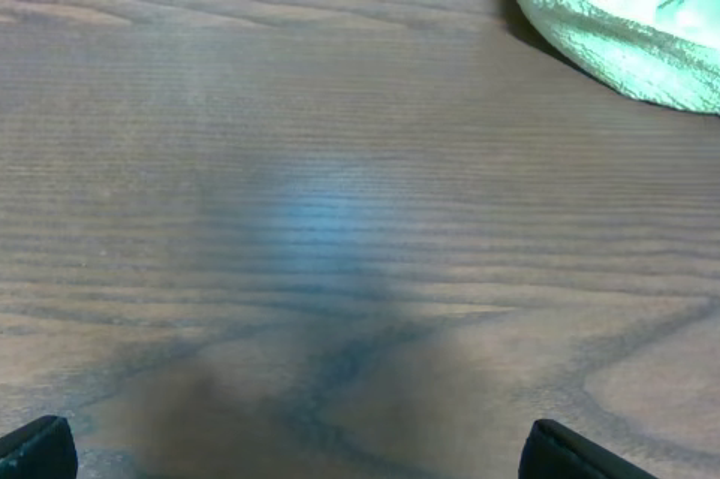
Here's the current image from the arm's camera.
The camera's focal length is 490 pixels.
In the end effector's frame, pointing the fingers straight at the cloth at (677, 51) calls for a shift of 23.1 cm to the right and 6.3 cm up.
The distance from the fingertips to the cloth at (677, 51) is 34.5 cm.
